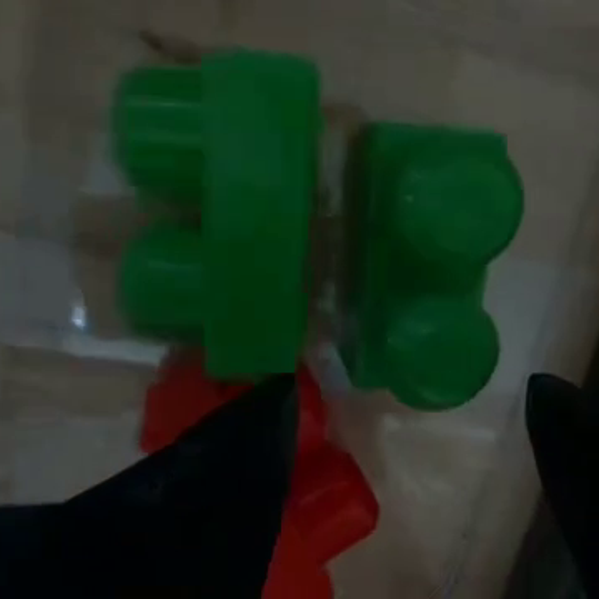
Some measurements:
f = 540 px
1. In the gripper's frame of reference, is the chunky green block @ (436, 193) up or down from the jaws' axis, and how much?
1.5 inches up
